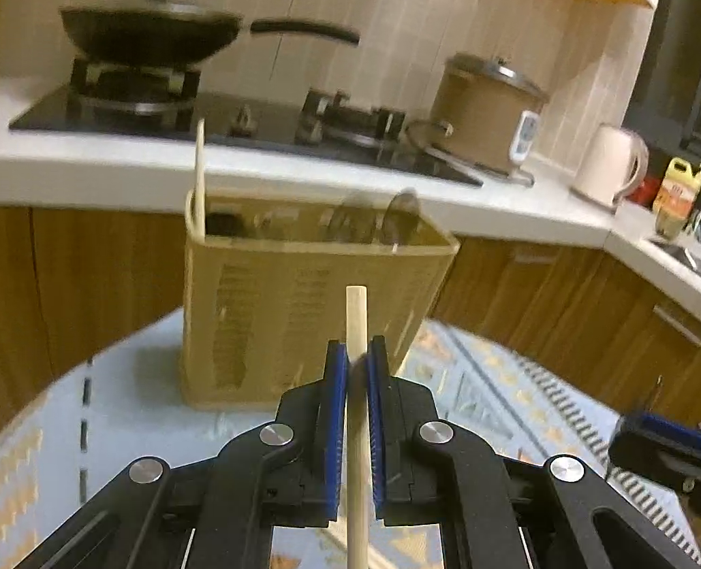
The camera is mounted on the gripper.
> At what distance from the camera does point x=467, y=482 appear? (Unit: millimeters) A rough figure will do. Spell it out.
sixty-six millimetres
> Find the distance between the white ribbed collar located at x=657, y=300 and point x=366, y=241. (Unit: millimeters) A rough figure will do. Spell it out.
not found
